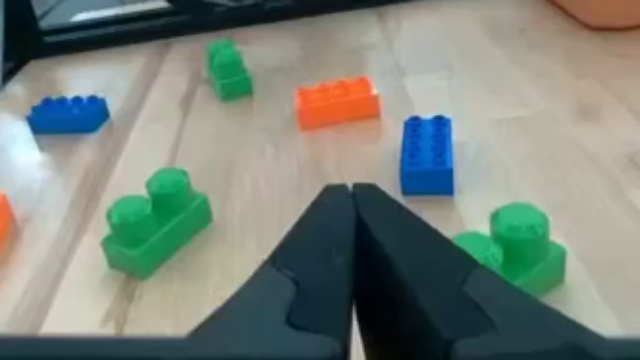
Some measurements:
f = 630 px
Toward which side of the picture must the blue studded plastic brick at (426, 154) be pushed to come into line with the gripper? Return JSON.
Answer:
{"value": "left"}
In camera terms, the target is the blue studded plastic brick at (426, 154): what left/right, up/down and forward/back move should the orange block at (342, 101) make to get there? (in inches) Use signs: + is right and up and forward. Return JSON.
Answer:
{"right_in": 1.7, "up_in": -1.3, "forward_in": -3.6}
